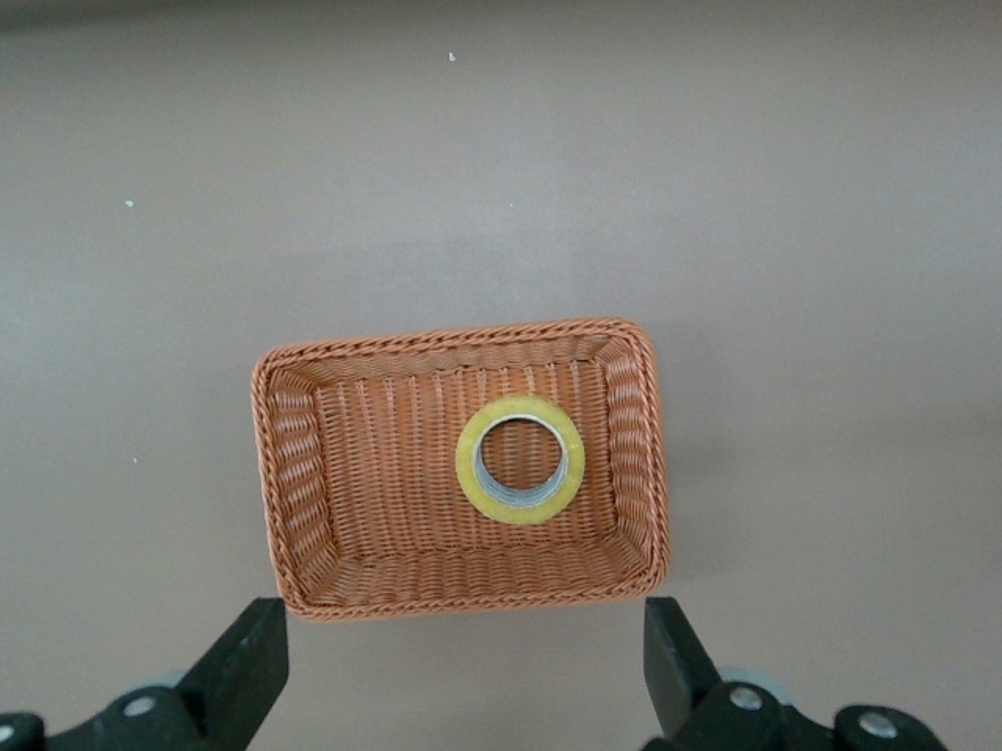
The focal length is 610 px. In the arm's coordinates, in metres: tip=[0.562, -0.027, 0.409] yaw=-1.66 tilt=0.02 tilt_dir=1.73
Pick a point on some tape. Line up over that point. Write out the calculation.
Tape: at (498, 501)
Spot straight below the gripper: (503, 417)
Offset right in the image: about -0.006 m
Offset up in the image: about -0.073 m
Image right, in the arm's axes = (cos(yaw), sin(yaw)) = (cos(-1.66), sin(-1.66)) = (-0.089, -0.996)
Image up, in the arm's axes = (-sin(yaw), cos(yaw)) = (0.996, -0.089)
Move = offset right * image right + offset up * image up = -0.006 * (-0.089, -0.996) + (-0.073) * (0.996, -0.089) = (-0.072, 0.012) m
Target = tip + move = (0.562, -0.027) + (-0.072, 0.012) = (0.490, -0.015) m
Length of the move = sqrt((-0.072)^2 + 0.012^2) = 0.073 m
Already lined up (within 0.02 m)? 0.073 >= 0.02, so no
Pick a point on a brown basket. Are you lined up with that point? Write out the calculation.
Brown basket: at (378, 535)
Spot straight below the gripper: (503, 417)
Offset right in the image: about -0.124 m
Offset up in the image: about -0.122 m
Image right, in the arm's axes = (cos(yaw), sin(yaw)) = (cos(-1.66), sin(-1.66)) = (-0.089, -0.996)
Image up, in the arm's axes = (-sin(yaw), cos(yaw)) = (0.996, -0.089)
Move = offset right * image right + offset up * image up = -0.124 * (-0.089, -0.996) + (-0.122) * (0.996, -0.089) = (-0.110, 0.134) m
Target = tip + move = (0.562, -0.027) + (-0.110, 0.134) = (0.452, 0.107) m
Length of the move = sqrt((-0.110)^2 + 0.134^2) = 0.173 m
Lined up (within 0.02 m)? 0.173 >= 0.02, so no
